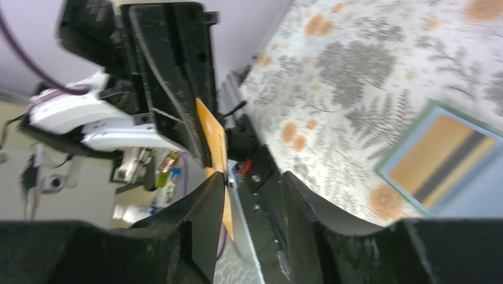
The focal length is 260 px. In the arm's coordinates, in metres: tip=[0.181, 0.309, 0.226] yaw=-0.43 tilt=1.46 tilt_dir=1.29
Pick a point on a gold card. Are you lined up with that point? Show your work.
Gold card: pixel (213, 130)
Going straight down, the gripper lands at: (420, 223)
Offset right in the picture ≈ -0.003 m
Offset up in the picture ≈ 0.023 m
Picture right, in the arm's axes = (cos(yaw), sin(yaw)) = (cos(-0.43), sin(-0.43)) = (0.909, -0.417)
Picture up, in the arm's axes = (-sin(yaw), cos(yaw)) = (0.417, 0.909)
Move = offset right × picture right + offset up × picture up = -0.003 × (0.909, -0.417) + 0.023 × (0.417, 0.909) = (0.007, 0.022) m
New position = tip + move = (0.181, 0.309) + (0.007, 0.022) = (0.188, 0.331) m
Distance to move = √(0.007² + 0.022²) = 0.023 m
Lined up (within 0.02 m)? 0.023 ≥ 0.02, so no
